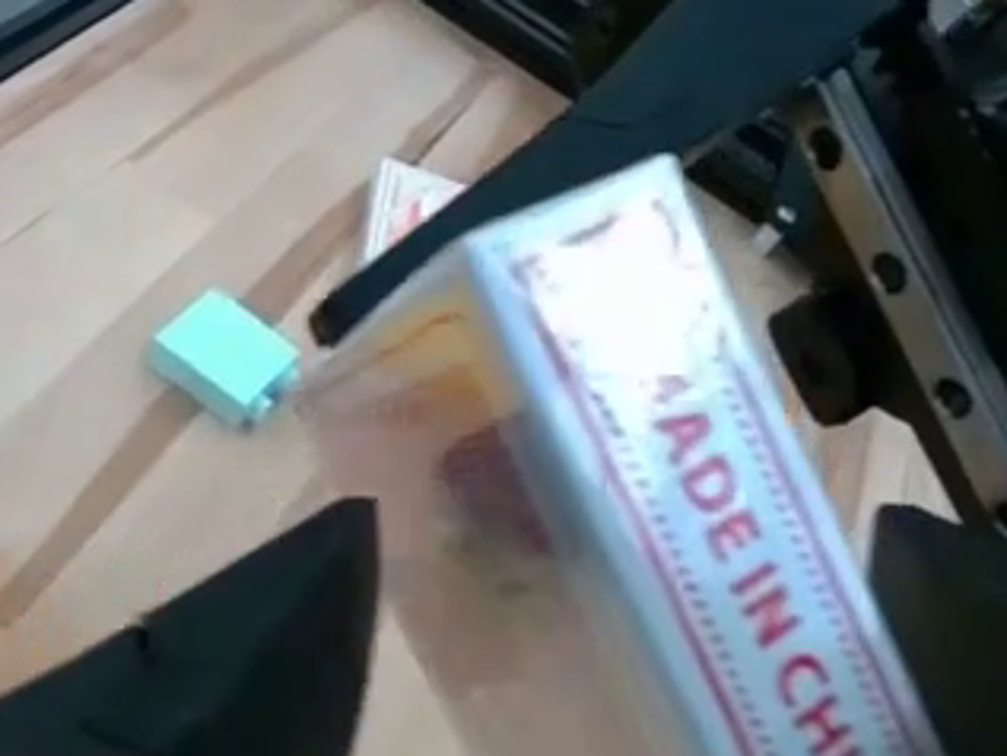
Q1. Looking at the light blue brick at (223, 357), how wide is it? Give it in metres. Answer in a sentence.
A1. The real width of the light blue brick at (223, 357) is roughly 0.045 m.

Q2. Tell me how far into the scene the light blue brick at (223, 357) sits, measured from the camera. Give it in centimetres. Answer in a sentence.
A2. Relative to the camera, the light blue brick at (223, 357) sits at a depth of 35.1 cm.

